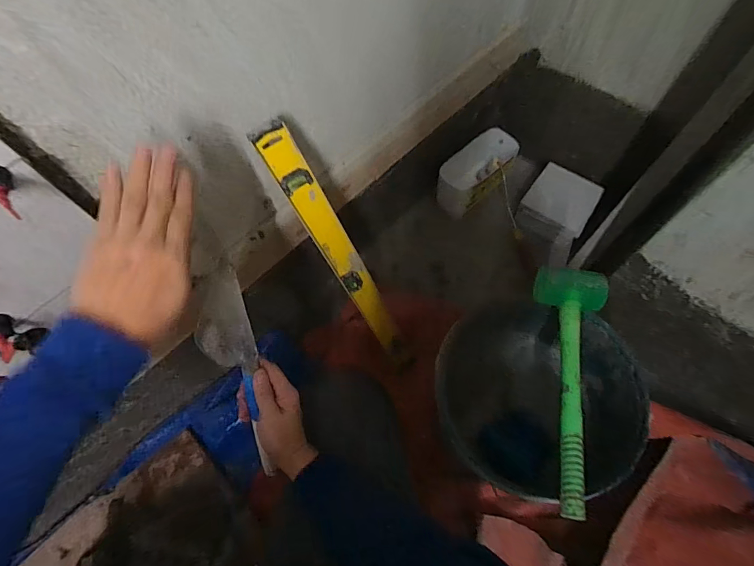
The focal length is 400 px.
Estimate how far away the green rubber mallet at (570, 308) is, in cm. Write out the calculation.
Endpoints: (588, 271), (563, 518)
Physical size ~ 34.9 cm
Size in the image = sqrt((588 - 563)**2 + (518 - 271)**2) = 248 px
Depth = focal length * physical size / size in the image = 400 * 34.9 / 248 = 56.3 cm
